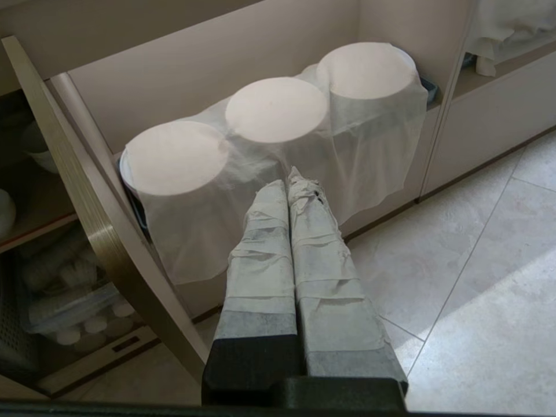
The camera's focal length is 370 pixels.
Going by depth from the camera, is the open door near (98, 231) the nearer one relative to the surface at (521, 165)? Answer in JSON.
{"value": true}

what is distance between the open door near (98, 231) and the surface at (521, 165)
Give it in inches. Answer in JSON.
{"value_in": 62.9}

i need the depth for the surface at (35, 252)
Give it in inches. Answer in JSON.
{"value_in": 38.5}

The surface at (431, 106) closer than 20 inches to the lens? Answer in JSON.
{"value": false}

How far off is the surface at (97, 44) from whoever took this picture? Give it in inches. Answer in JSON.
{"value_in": 19.2}

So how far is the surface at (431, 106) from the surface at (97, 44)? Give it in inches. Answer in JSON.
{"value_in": 33.2}

